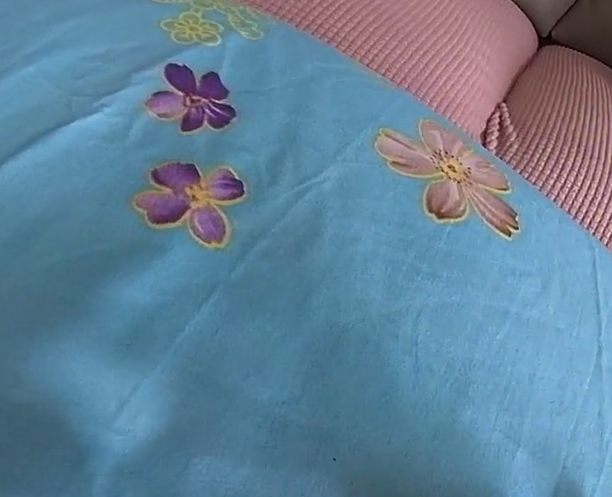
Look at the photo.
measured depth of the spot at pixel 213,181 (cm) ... 21
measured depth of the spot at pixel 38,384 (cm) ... 14
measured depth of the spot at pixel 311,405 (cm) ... 16
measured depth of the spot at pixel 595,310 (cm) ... 25
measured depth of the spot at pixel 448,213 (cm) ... 25
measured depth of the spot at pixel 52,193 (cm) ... 18
